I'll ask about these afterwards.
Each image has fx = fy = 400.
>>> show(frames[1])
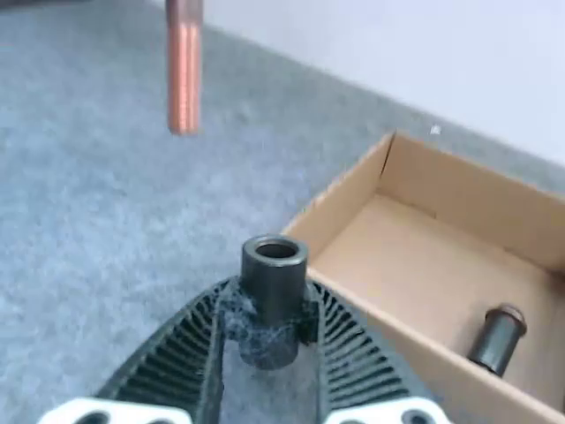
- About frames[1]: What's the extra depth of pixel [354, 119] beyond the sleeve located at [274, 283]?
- 30.1 cm.
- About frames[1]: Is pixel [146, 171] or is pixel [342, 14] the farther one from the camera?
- Pixel [342, 14] is deeper.
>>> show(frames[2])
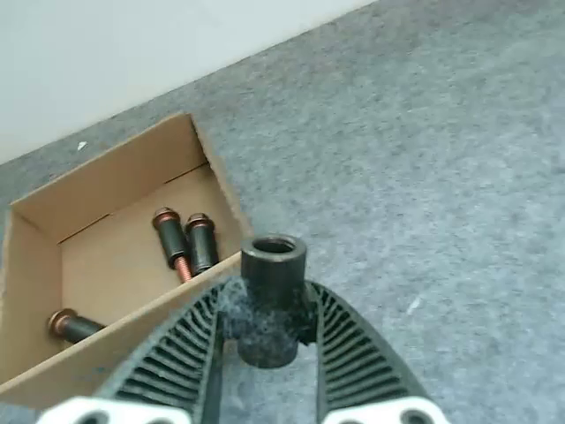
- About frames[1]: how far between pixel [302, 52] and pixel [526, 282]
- approx 37.0 cm
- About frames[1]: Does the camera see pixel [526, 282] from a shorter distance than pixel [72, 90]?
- Yep.
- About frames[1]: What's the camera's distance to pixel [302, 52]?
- Estimated at 49.9 cm.
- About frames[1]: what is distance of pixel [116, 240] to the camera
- Looks like 24.9 cm.
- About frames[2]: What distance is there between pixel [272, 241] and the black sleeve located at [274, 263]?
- That's roughly 1.6 cm.
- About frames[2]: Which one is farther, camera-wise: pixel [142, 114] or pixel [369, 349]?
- Pixel [142, 114], it's more distant.
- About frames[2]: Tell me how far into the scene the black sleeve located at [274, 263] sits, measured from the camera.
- 10.1 cm.
